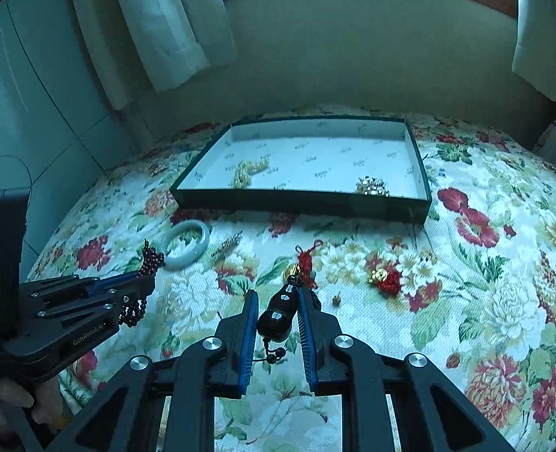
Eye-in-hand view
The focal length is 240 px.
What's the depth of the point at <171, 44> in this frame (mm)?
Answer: 370 millimetres
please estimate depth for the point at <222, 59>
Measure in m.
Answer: 0.477 metres
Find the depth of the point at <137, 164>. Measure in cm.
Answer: 53.0 centimetres
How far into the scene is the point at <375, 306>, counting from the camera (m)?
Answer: 0.187 metres
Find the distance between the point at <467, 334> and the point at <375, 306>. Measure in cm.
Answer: 9.3 centimetres
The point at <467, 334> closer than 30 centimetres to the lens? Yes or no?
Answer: yes
